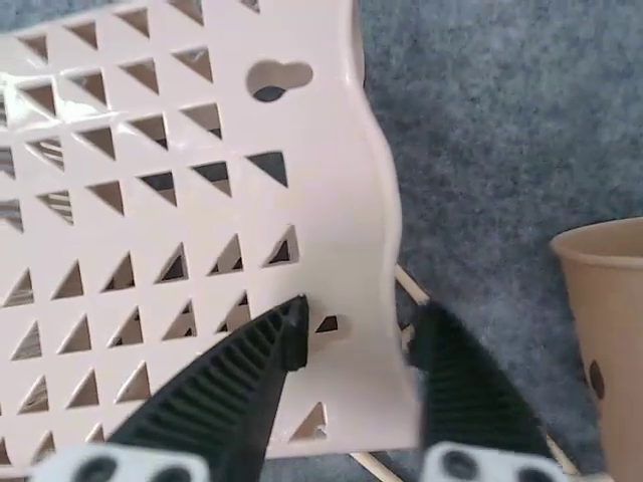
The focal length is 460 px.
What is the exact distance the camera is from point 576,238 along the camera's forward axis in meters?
0.175

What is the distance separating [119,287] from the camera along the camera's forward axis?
16.1 cm

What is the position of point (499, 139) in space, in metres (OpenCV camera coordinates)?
(0.072, -0.039, 0.182)

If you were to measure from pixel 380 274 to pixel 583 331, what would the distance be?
74 millimetres

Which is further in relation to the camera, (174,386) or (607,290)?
(607,290)

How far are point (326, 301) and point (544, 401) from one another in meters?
0.108

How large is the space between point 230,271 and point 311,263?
2.8cm

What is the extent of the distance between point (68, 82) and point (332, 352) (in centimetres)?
13.1

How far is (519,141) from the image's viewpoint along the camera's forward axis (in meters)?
0.181

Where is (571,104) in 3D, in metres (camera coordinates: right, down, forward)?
(0.098, -0.051, 0.178)

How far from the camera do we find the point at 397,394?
0.485 ft

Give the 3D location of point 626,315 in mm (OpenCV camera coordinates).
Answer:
(90, 23, 133)

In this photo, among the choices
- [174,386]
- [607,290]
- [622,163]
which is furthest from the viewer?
[622,163]

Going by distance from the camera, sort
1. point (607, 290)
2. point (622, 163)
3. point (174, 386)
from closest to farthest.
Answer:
point (174, 386), point (607, 290), point (622, 163)

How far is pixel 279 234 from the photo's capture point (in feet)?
0.497

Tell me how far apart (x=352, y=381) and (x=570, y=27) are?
0.156 meters

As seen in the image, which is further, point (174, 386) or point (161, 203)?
point (161, 203)

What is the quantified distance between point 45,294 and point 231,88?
9.8 centimetres

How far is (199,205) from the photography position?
6.11 inches

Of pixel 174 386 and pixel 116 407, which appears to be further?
pixel 116 407

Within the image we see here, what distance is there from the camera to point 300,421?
151mm

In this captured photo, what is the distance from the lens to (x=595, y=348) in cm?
15.0

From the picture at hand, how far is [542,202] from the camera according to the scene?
182mm
